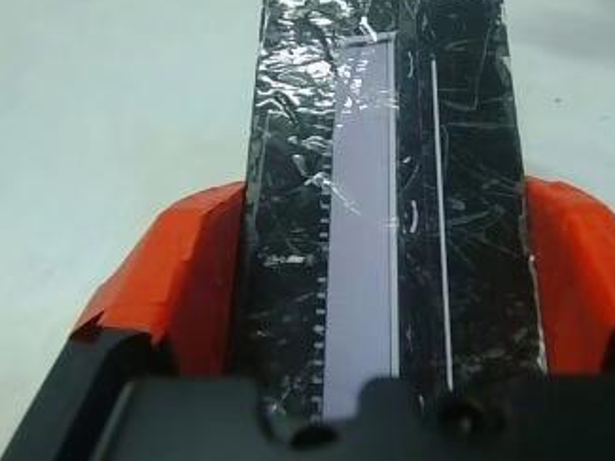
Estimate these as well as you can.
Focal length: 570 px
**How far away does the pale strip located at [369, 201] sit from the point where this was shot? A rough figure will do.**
12 centimeters

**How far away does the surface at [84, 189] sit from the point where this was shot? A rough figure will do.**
17 centimeters

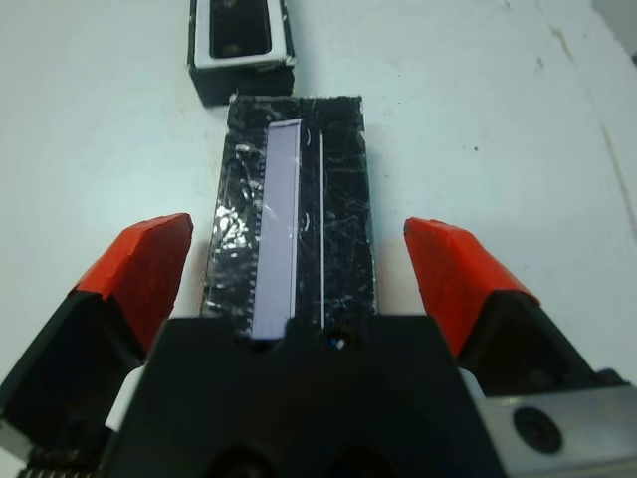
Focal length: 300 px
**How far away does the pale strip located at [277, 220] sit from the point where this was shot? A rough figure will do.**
10 centimeters

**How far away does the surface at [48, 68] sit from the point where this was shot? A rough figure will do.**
17 centimeters

